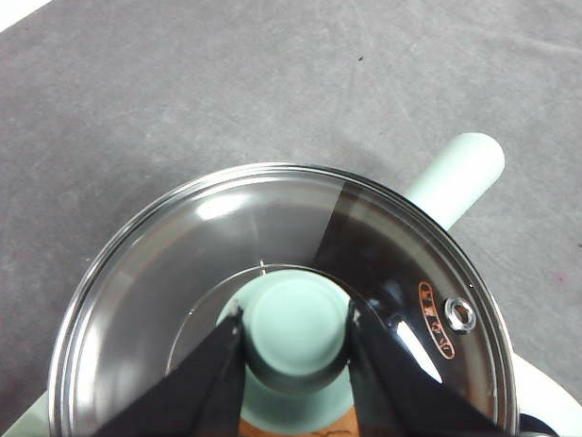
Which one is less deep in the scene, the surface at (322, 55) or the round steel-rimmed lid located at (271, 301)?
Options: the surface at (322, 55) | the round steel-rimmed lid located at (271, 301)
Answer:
the round steel-rimmed lid located at (271, 301)
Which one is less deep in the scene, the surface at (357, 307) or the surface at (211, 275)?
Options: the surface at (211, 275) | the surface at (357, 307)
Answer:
the surface at (357, 307)
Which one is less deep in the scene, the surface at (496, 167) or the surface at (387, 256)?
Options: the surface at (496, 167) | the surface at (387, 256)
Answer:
the surface at (387, 256)
